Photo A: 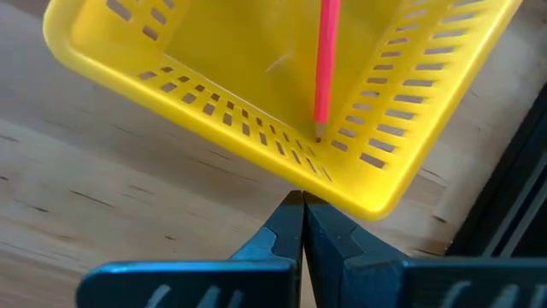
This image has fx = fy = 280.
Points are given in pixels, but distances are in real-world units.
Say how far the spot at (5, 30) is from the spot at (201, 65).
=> roughly 7.6 centimetres
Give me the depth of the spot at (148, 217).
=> roughly 13.9 centimetres
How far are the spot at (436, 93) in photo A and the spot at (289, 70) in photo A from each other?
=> roughly 6.8 centimetres
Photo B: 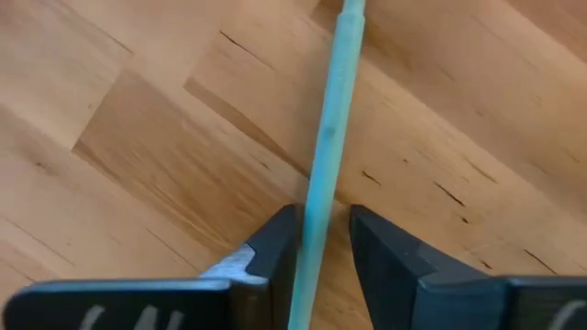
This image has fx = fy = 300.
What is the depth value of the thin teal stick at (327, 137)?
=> roughly 9.6 centimetres
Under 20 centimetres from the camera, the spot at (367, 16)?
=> yes
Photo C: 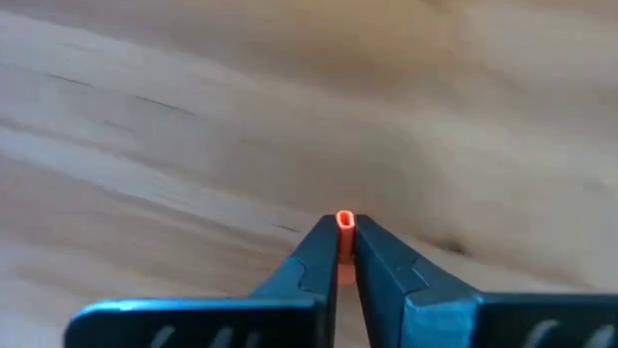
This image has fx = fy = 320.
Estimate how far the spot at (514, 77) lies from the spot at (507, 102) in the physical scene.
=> roughly 0.9 centimetres
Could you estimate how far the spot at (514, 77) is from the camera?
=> roughly 11.4 centimetres
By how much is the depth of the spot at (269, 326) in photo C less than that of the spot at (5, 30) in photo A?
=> 7.5 centimetres
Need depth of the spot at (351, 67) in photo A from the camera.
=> roughly 14.6 centimetres
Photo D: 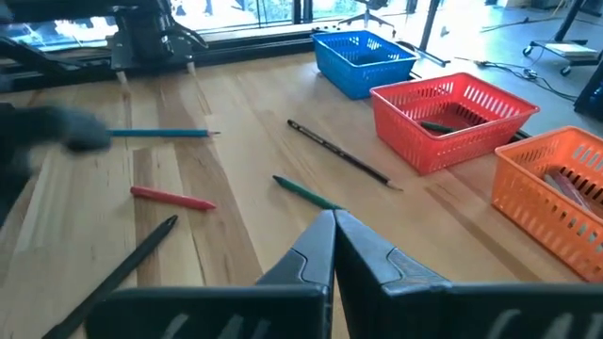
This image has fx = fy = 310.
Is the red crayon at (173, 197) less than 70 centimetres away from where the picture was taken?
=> yes
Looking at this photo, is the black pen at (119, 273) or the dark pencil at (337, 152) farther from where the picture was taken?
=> the dark pencil
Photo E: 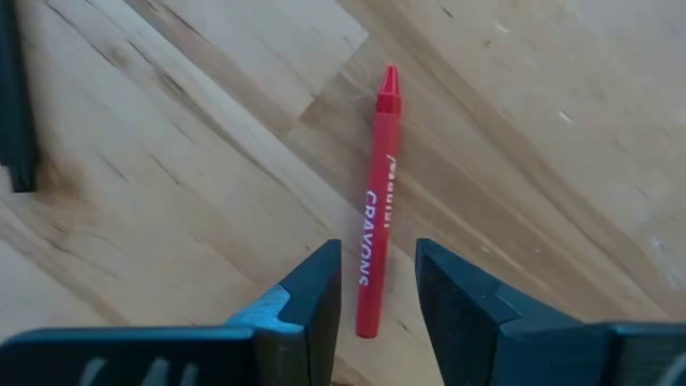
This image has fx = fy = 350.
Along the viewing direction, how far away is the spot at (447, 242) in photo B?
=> roughly 10.9 centimetres
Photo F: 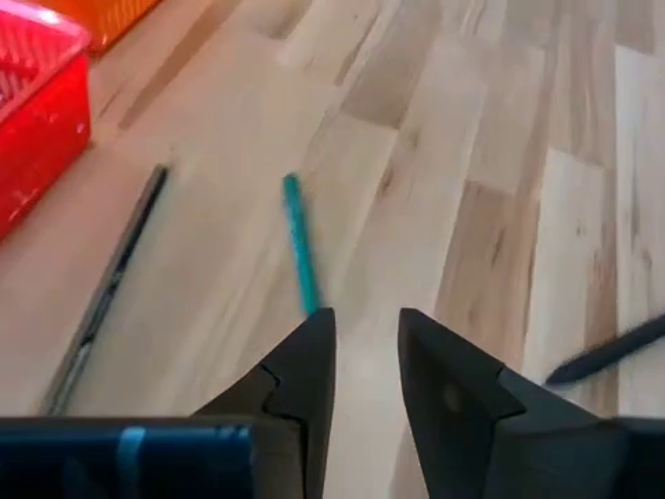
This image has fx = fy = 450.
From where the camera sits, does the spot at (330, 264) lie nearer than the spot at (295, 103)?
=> yes
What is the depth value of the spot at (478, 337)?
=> roughly 20.4 centimetres
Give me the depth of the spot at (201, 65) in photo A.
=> roughly 12.9 centimetres
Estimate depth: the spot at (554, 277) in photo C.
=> roughly 11.2 centimetres
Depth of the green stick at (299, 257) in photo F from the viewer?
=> roughly 21.2 centimetres
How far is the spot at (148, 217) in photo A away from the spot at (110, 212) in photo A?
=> roughly 1.7 centimetres
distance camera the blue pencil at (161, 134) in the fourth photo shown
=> roughly 36.9 centimetres
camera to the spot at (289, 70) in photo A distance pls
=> roughly 13.9 centimetres
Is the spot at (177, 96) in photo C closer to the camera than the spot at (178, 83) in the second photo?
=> no
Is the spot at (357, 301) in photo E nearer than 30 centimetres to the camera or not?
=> yes
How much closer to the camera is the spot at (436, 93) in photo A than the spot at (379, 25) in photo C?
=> 2.2 centimetres
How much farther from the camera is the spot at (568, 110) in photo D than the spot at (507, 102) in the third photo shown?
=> 203.2 centimetres
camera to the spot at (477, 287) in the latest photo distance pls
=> roughly 21.8 centimetres
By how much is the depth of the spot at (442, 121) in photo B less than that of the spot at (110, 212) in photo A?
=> 2.9 centimetres
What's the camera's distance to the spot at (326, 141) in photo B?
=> roughly 9.7 centimetres
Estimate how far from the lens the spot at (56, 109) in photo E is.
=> roughly 11.8 centimetres
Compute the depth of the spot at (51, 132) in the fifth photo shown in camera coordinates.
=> roughly 11.9 centimetres
